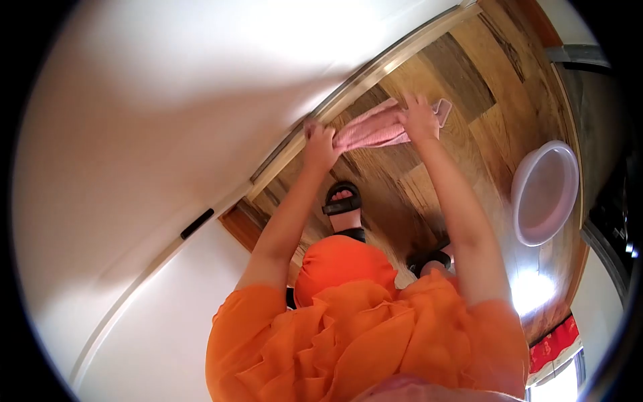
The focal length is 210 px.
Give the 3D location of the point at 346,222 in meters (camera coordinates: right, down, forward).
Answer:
(0.056, 0.048, 0.554)

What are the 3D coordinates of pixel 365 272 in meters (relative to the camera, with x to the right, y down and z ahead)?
(0.046, 0.079, 0.228)

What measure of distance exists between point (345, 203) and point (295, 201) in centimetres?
17.3

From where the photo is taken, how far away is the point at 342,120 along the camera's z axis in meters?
0.473

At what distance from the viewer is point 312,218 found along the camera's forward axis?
2.022 feet

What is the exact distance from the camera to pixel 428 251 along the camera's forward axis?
0.587 meters

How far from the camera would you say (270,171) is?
0.584 meters

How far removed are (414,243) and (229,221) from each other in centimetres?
59.7

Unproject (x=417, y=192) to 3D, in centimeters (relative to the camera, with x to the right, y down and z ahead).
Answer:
(24.7, -3.4, 51.5)

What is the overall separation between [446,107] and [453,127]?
5.5cm

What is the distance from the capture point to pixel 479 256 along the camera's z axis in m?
0.207

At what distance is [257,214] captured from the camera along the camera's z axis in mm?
666

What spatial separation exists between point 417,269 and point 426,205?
0.793 feet

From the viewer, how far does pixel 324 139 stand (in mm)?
420

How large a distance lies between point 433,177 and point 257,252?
1.064ft

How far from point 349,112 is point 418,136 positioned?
7.73 inches

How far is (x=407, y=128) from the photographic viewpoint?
365mm

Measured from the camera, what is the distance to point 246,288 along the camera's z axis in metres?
0.230
